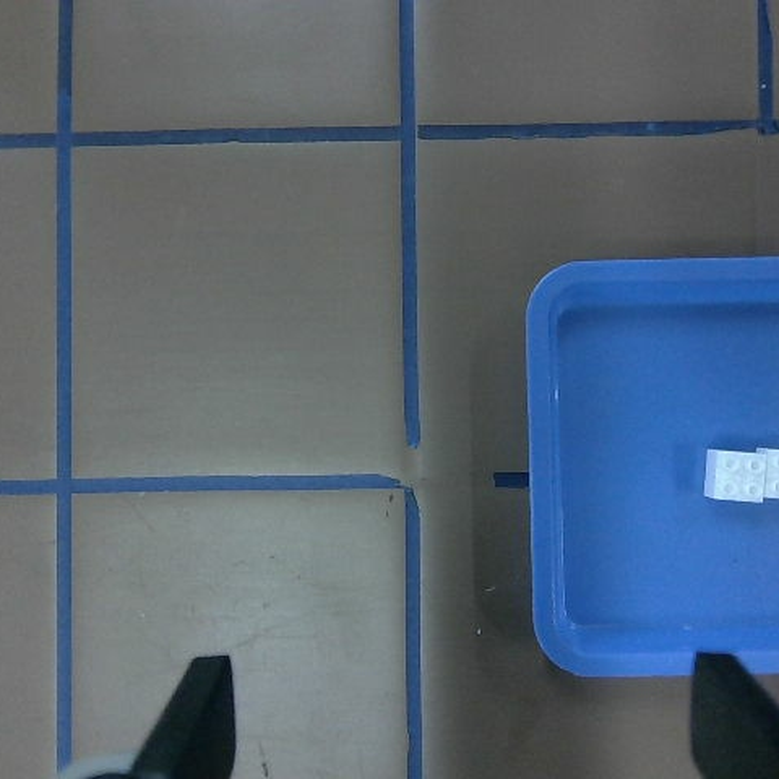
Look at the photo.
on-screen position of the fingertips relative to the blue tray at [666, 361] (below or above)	below
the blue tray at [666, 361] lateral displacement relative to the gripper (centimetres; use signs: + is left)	-16.1
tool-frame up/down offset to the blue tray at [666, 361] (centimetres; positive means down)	-3.8
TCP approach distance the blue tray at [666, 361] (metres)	0.364
